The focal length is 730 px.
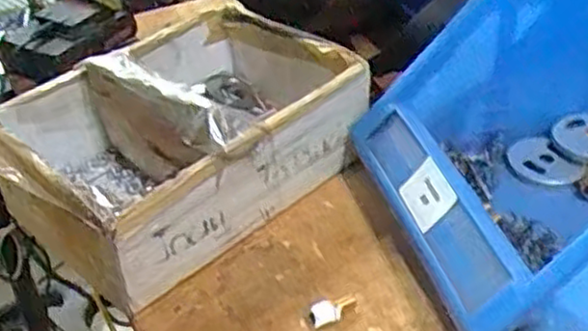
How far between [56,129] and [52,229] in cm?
9.2

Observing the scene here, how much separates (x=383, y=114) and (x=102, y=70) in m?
0.184

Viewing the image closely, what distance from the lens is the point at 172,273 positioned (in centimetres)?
42.2

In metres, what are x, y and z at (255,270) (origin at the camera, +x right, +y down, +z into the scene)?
(-0.023, 0.064, 0.444)

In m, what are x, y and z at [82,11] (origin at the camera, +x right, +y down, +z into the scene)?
(-0.186, -0.136, 0.633)

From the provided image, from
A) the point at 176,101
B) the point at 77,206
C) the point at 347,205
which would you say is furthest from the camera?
the point at 347,205

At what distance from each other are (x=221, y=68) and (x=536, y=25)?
234 millimetres

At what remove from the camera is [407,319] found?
411 millimetres

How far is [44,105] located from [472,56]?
282 mm

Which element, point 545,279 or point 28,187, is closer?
point 545,279

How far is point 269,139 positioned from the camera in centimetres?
42.9

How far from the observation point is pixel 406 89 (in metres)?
0.470

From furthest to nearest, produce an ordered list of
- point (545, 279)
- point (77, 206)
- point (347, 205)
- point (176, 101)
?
point (347, 205), point (176, 101), point (77, 206), point (545, 279)

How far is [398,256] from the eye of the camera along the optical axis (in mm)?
447

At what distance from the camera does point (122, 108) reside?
1.572 feet

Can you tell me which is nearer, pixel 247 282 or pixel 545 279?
pixel 545 279

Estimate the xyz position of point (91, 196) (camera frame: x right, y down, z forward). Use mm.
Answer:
(-107, 16, 380)

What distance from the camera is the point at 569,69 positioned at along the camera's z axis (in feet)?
1.634

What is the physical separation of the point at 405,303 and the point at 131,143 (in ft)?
0.702

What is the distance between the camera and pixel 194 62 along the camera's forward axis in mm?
550

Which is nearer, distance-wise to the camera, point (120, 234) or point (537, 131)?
point (120, 234)

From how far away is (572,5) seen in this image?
0.471 meters

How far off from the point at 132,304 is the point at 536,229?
0.240 metres
